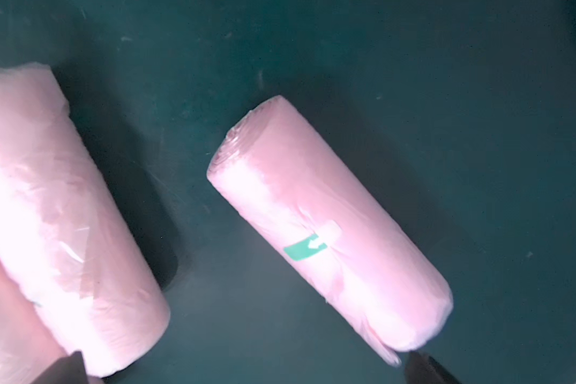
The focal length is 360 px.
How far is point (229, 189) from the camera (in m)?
0.164
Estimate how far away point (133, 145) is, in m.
0.193
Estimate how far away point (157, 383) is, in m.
0.243
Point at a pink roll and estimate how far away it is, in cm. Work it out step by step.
Position in the image: (277, 171)
Opposite edges: (234, 126), (431, 337)
Size in the image = √((431 - 234)² + (337 - 126)²) = 289 px
True size ≈ 13.8 cm
Distance from the camera = focal length × true size / size in the image = 360 × 13.8 / 289 = 17.2 cm
